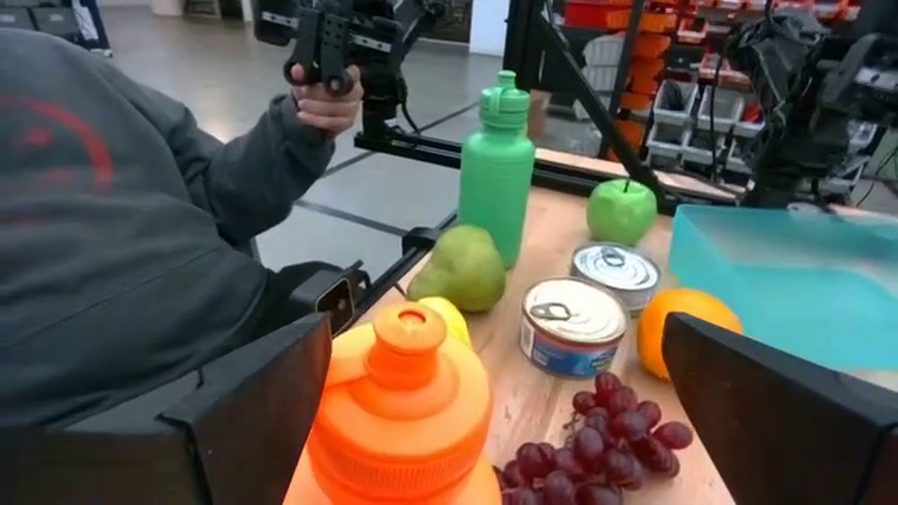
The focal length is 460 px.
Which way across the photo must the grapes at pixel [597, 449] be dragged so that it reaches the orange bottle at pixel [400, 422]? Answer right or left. left
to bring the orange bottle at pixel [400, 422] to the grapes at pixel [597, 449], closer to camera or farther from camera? farther
